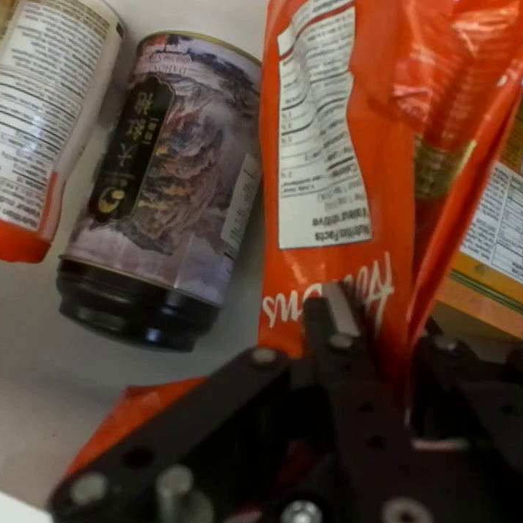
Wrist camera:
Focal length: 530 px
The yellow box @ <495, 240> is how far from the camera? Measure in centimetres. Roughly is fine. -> 23 cm
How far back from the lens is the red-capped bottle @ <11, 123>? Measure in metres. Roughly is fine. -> 0.24 m
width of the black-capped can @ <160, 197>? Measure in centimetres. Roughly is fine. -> 9 cm
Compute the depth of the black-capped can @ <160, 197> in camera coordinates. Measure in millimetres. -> 264 mm
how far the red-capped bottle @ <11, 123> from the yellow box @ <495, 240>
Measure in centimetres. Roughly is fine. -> 22 cm
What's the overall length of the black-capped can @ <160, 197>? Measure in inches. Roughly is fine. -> 6 in
